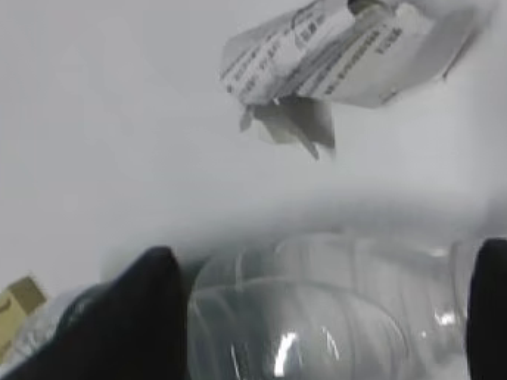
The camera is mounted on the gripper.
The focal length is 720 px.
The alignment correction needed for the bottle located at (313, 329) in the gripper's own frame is 0.3 centimeters left and 5.5 centimeters down.
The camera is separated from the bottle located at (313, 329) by 19.9 centimeters.
